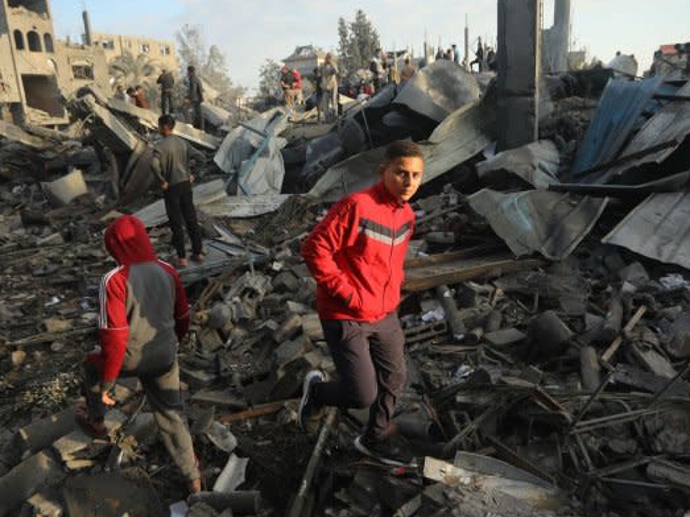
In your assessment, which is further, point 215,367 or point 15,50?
point 15,50

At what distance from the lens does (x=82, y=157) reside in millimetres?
13046

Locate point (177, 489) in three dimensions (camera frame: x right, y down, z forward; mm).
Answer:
(-1098, 1515, 3301)

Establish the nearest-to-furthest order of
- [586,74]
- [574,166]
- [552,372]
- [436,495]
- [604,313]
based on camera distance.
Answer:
[436,495], [552,372], [604,313], [574,166], [586,74]

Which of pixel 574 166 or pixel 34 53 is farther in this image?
pixel 34 53

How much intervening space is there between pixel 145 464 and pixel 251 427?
29.8 inches

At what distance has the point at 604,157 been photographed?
703 centimetres

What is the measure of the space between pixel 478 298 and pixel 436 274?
523 mm

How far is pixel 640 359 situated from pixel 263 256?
181 inches

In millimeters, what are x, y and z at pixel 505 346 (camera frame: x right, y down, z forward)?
(1438, 776, 4403)

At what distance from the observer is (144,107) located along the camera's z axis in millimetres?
14244

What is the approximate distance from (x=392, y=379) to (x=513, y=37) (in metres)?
6.75

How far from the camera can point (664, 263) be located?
5376 millimetres

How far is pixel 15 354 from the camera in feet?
16.7

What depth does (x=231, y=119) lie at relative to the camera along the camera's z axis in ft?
57.4

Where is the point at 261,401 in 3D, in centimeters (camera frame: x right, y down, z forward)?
(-68, 117, 411)

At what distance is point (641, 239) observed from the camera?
217 inches

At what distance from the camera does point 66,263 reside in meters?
7.69

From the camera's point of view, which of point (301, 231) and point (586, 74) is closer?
point (301, 231)

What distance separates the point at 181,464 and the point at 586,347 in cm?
319

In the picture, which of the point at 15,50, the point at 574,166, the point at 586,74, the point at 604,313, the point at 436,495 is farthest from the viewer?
the point at 15,50

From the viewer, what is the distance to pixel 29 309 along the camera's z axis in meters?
6.37

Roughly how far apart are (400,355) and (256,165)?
8.12 meters
